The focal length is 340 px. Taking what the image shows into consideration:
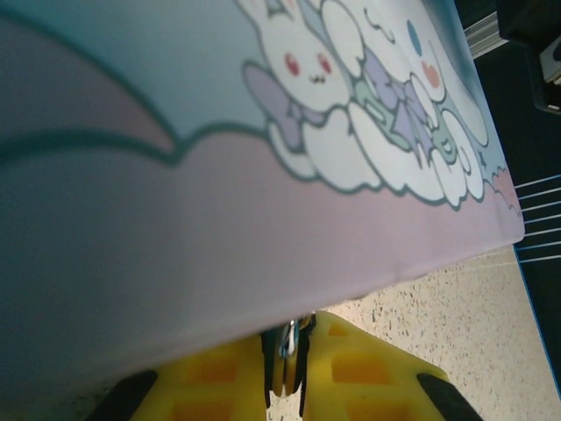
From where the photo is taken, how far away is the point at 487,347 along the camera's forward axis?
0.28 meters

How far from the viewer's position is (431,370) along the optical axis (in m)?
0.06

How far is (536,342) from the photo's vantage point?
1.332ft

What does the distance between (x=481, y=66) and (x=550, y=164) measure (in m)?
0.20

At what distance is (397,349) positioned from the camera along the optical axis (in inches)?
2.81

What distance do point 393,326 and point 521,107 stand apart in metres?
0.53

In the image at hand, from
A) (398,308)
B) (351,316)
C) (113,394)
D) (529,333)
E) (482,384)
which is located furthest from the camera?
(529,333)

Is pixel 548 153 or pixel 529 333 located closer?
pixel 529 333

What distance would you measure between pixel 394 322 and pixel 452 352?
0.253ft

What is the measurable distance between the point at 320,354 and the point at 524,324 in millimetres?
433

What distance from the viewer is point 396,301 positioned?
0.19m

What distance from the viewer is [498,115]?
55.2 cm

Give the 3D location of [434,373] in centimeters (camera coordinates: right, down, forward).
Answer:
(2.8, 3.0, 6.2)

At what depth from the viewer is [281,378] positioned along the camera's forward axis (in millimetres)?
73

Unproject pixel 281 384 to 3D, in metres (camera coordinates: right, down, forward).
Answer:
(0.000, 0.038, 0.073)

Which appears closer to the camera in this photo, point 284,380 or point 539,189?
point 284,380

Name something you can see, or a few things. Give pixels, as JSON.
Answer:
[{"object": "tin", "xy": [263, 175]}]

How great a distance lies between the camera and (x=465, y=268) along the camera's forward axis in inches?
11.40
